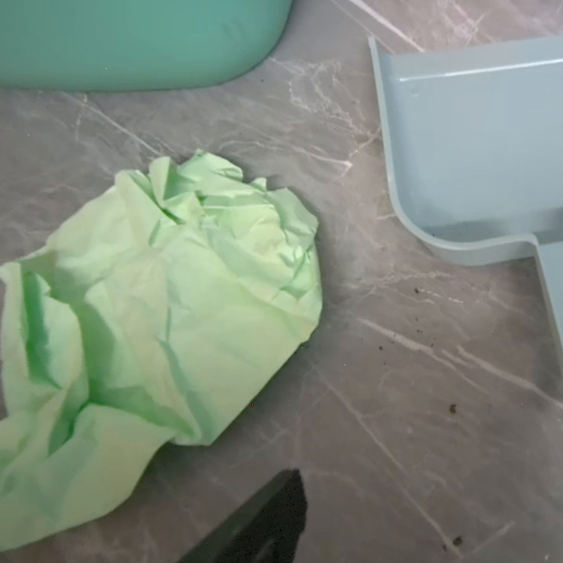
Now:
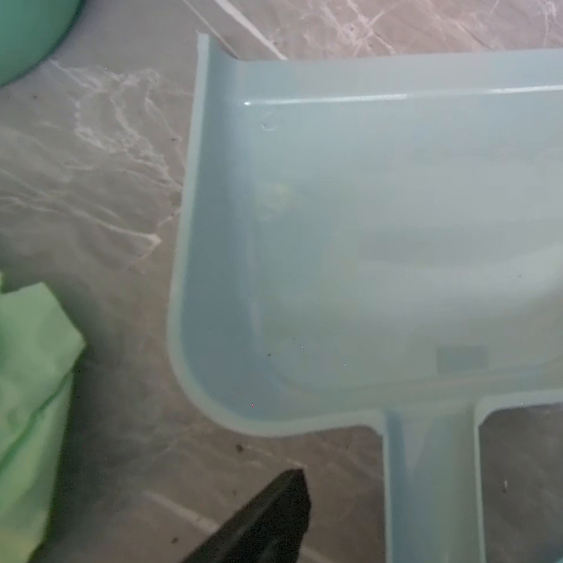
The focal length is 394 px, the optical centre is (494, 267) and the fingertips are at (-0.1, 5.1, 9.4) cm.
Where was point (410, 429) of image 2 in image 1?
[546, 249]
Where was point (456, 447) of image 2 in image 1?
out of view
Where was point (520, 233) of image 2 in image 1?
out of view
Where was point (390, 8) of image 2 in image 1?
[488, 13]
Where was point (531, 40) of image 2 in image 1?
out of view
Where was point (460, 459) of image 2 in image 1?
out of view
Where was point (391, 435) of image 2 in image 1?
[536, 250]
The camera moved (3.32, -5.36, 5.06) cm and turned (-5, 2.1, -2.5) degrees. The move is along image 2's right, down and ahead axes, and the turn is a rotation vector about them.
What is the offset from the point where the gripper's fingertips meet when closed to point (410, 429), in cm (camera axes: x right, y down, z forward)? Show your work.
In image 1: (546, 249)
Lens distortion: small
With the camera's turn undone = (546, 249) rotated by (5, -2.1, 2.5) degrees = (533, 216)
Shift in y = 216 - 429 = -213 px
Pixels from centre = 216 - 267 = -51 px
Depth = (focal length * move down - pixels from centre * move ahead) / shift = (394 * (-5.36) - (-51) * 5.06) / (-213) = (-2111.84 - (-258.06)) / (-213) = -1853.78 / (-213) = 8.7 cm
Right of the camera: about -1.8 cm
Down from the camera: about 3.3 cm
Offset = (right, down, depth) - fingertips = (-1.8, 3.3, 8.7) - (-0.1, 5.1, 9.4) = (-1.7, -1.8, -0.7) cm
Between the fingers? no
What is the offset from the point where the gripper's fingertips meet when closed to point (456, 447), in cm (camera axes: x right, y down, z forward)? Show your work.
In image 1: out of view, so can't triangulate
Estimated depth: about 9.3 cm
Right of the camera: about -0.9 cm
Down from the camera: about 4.0 cm
Offset = (right, down, depth) - fingertips = (-0.9, 4.0, 9.3) - (-0.1, 5.1, 9.4) = (-0.8, -1.1, -0.1) cm
Between the fingers? maybe
